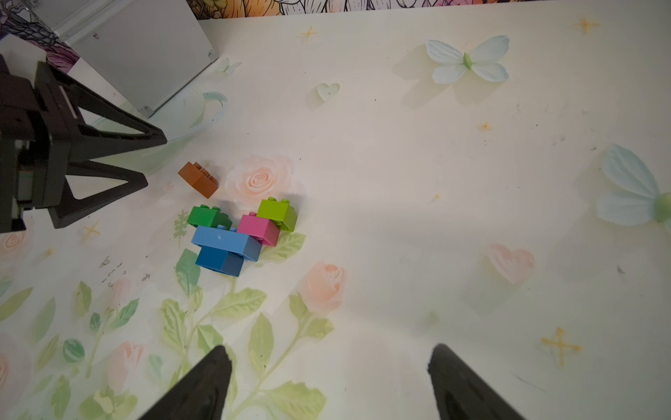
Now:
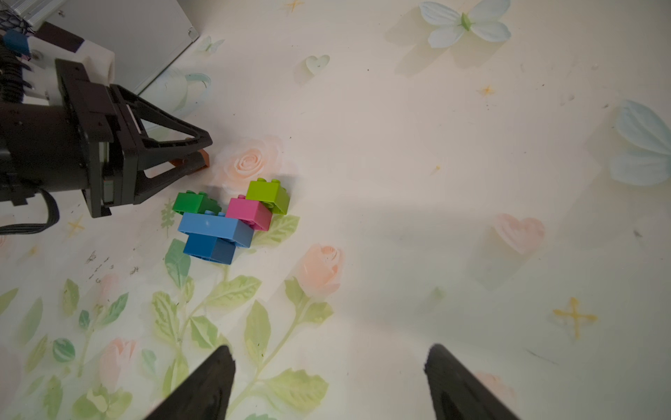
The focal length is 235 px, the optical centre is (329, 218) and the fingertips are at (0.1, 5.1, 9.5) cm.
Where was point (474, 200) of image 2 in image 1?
[470, 229]
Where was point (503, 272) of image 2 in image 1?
[495, 300]
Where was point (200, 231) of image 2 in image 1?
[213, 244]
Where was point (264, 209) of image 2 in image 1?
[273, 226]
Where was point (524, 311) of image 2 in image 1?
[513, 338]
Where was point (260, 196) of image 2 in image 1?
[270, 215]
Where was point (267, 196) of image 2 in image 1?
[277, 215]
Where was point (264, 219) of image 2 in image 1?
[273, 235]
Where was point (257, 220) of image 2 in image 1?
[266, 236]
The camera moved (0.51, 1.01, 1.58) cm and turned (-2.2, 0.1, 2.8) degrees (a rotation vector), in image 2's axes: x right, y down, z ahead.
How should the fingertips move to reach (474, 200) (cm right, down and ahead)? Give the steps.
Same point in image 1: (470, 229)
Lens distortion: small, but non-square pixels can throw off triangulation
Estimated depth ≈ 22.0 cm
Right of the camera = (x - centre x) · depth / focal length = (474 - 329) · 22.0 / 235 = 13.6 cm
Down from the camera = (y - centre y) · depth / focal length = (200 - 218) · 22.0 / 235 = -1.7 cm
From the fingertips = (right, down, depth) - fingertips = (13.6, -1.7, 22.0) - (0.1, 5.1, 9.5) = (13.5, -6.8, 12.5) cm
Between the fingers? no
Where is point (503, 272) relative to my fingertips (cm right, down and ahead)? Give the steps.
Same point in image 1: (495, 300)
Lens distortion: small, but non-square pixels can throw off triangulation
Estimated depth ≈ 19.6 cm
Right of the camera ≈ 14.6 cm
Down from the camera ≈ 4.2 cm
From the fingertips = (right, down, depth) - fingertips = (14.6, 4.2, 19.6) - (0.1, 5.1, 9.5) = (14.5, -0.9, 10.1) cm
Between the fingers? no
